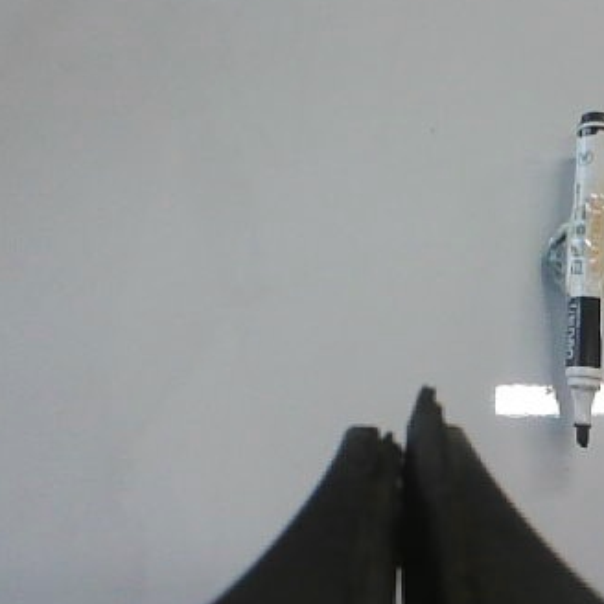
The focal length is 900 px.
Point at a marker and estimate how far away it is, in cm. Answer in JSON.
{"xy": [588, 229], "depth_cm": 36.2}
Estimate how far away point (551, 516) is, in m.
0.361
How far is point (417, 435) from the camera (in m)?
0.120
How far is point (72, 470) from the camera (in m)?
0.368
